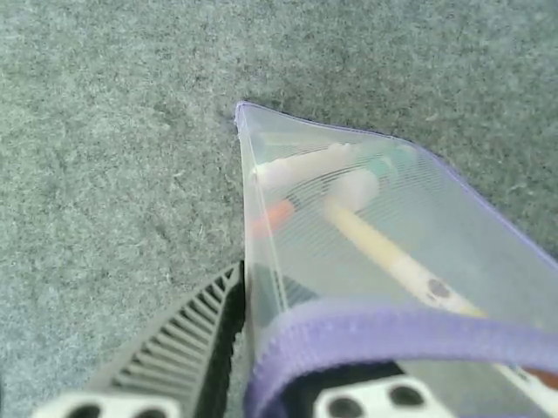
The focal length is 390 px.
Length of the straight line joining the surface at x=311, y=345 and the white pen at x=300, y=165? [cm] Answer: Around 15.5 cm.
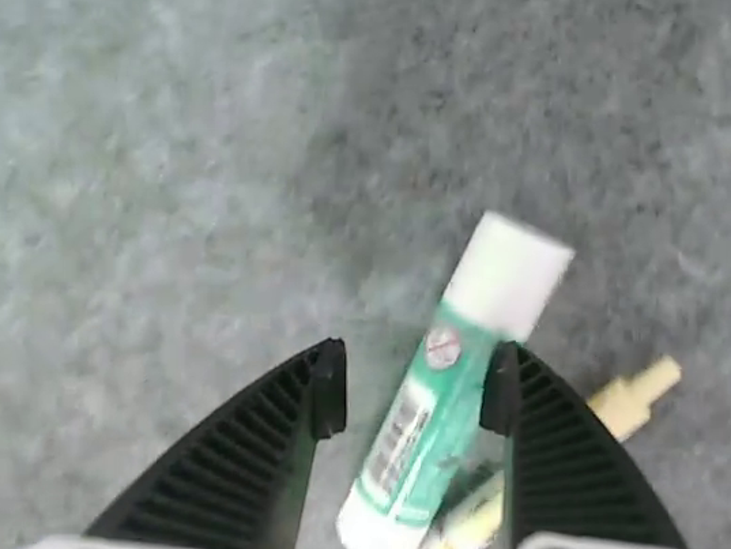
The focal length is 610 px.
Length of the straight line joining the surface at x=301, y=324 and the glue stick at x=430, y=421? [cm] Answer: Around 3.8 cm.
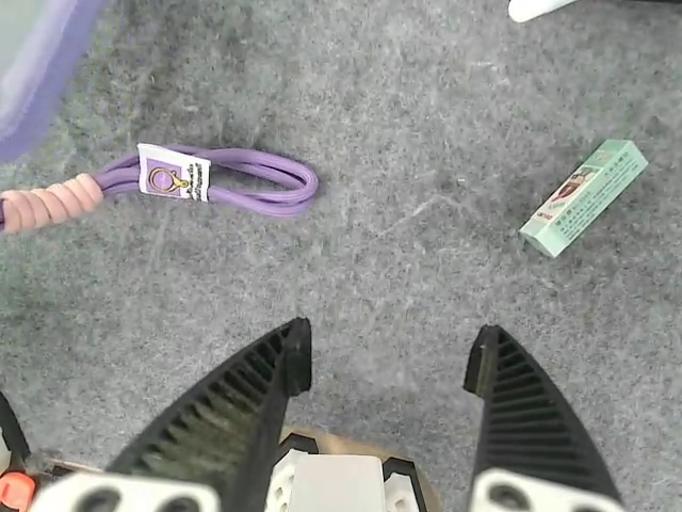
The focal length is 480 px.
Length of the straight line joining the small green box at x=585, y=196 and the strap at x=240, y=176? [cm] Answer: Around 16.1 cm.
